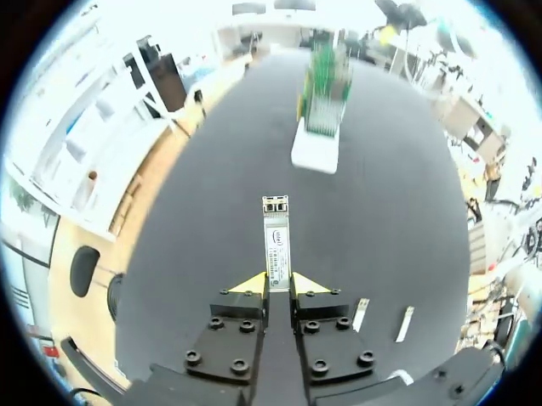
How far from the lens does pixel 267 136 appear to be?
0.328 metres

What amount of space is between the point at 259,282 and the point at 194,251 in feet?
0.597

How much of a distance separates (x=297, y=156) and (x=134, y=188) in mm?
1470

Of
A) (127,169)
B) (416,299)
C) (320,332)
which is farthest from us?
(127,169)

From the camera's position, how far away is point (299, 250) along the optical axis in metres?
0.238

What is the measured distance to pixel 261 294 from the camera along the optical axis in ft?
0.273

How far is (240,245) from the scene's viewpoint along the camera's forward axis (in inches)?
9.63

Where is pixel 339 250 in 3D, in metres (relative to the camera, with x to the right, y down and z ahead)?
(0.097, 0.068, 0.235)

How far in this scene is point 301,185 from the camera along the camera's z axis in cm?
28.0

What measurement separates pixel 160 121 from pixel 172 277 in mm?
1669

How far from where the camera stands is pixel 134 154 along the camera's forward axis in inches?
45.33

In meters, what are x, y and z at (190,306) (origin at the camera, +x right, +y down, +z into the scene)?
(-0.118, 0.147, 0.207)

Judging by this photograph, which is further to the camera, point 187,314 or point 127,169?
point 127,169

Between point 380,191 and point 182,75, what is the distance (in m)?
1.995

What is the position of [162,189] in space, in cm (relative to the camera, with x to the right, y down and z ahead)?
(-20.4, -2.5, 29.0)

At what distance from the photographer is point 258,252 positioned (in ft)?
0.786

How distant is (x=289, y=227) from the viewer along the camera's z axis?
0.254 m

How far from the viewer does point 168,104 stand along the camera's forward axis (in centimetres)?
127.9

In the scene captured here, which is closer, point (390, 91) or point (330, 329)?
point (330, 329)

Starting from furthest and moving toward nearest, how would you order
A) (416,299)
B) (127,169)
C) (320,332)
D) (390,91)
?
1. (127,169)
2. (390,91)
3. (416,299)
4. (320,332)

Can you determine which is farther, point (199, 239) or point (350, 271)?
point (199, 239)

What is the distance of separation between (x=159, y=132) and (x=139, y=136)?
0.227m

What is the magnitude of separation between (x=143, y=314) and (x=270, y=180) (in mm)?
317
